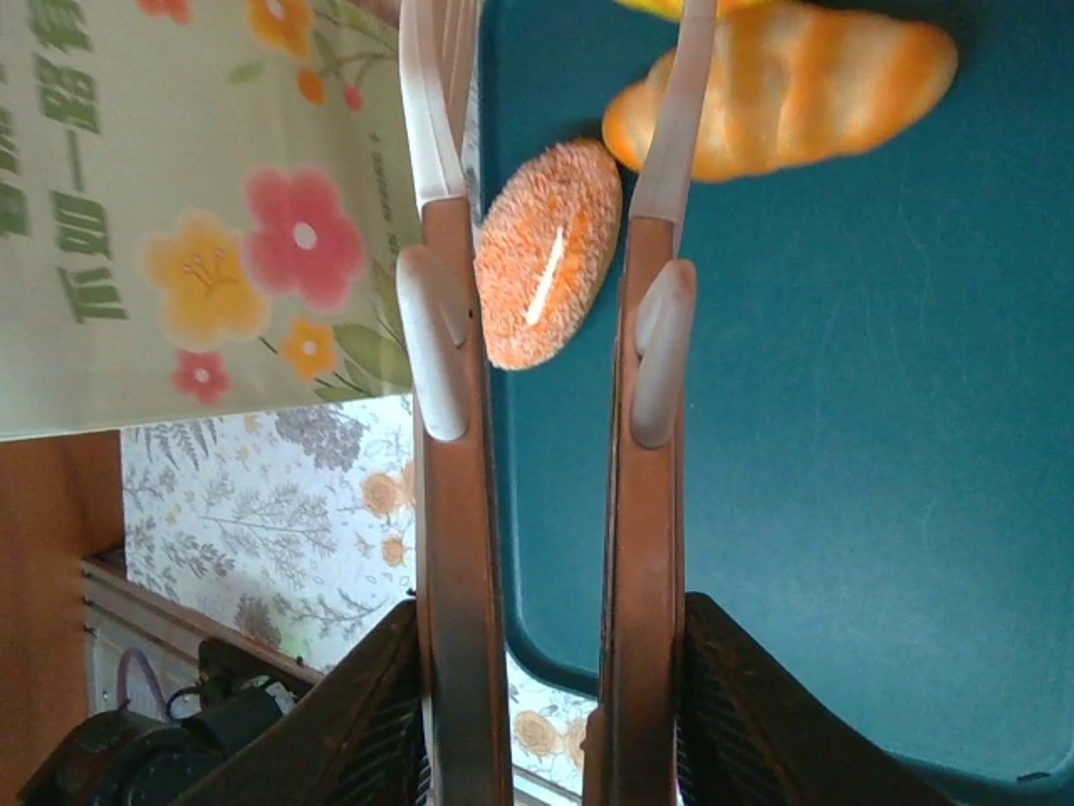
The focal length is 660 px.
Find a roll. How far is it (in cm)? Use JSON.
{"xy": [546, 252], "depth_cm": 28.4}
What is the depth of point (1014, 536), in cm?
24.3
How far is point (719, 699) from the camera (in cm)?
7.0
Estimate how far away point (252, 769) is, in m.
0.053
